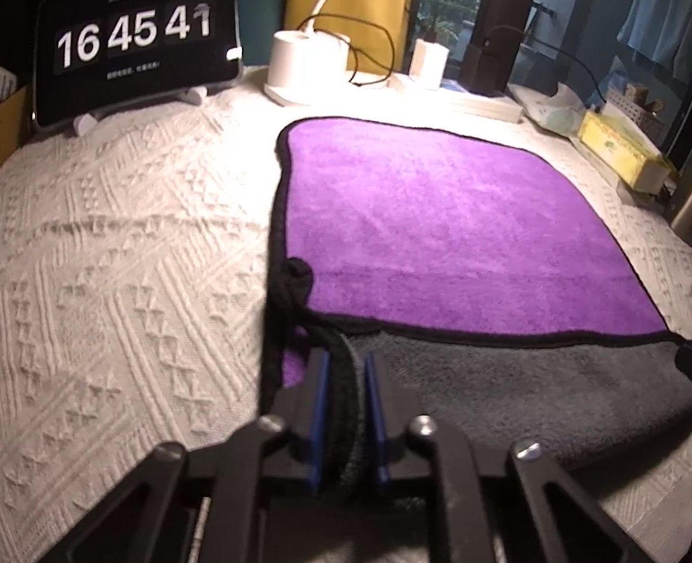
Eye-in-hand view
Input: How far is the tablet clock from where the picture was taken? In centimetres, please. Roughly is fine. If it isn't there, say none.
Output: 24
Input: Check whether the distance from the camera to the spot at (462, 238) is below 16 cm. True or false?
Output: False.
